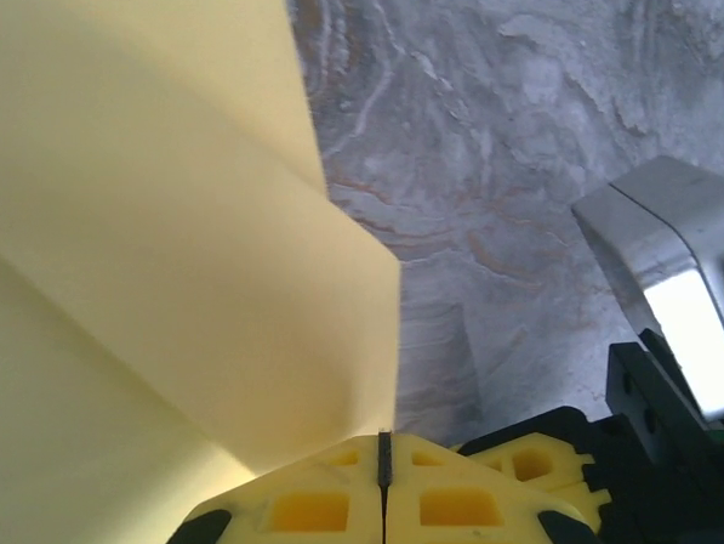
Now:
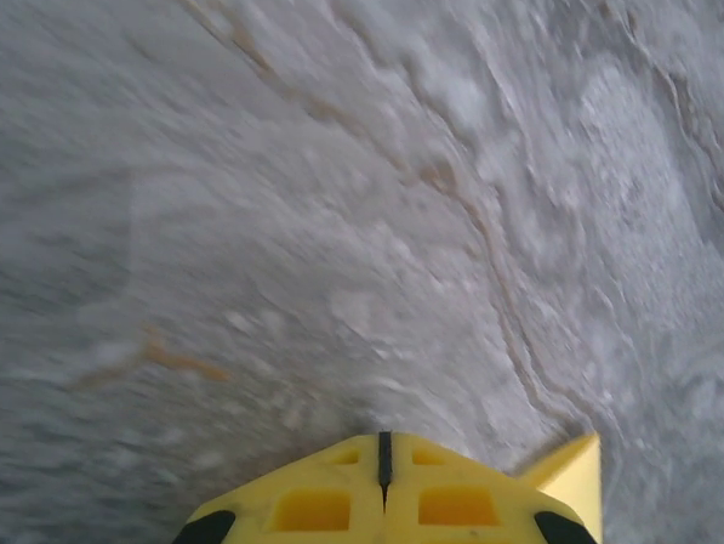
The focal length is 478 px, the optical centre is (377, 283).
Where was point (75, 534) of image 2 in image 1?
out of view
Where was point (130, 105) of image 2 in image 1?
out of view
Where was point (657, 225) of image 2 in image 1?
out of view
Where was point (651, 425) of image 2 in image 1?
[449, 54]
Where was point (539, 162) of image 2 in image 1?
out of view
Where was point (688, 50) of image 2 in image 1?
out of view
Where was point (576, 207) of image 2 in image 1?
out of view
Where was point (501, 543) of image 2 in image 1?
on the gripper
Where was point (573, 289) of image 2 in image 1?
out of view
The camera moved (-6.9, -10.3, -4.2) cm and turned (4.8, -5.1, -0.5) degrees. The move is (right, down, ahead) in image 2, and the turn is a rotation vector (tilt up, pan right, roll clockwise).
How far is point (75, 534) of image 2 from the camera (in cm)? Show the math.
In image 1: out of view, so can't triangulate
Estimated depth ≈ 6.6 cm
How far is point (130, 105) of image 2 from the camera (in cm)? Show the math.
In image 1: out of view, so can't triangulate
Estimated depth ≈ 6.5 cm
